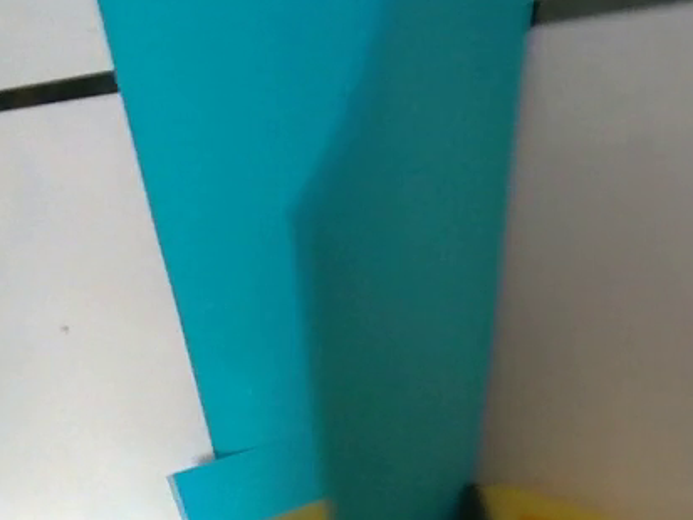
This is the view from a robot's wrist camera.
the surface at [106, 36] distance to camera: 0.117 m
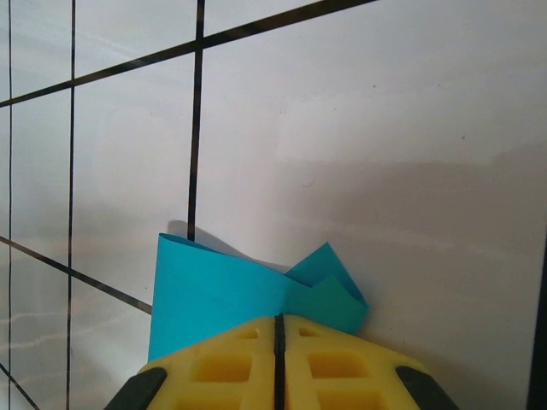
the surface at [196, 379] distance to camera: 0.064 m
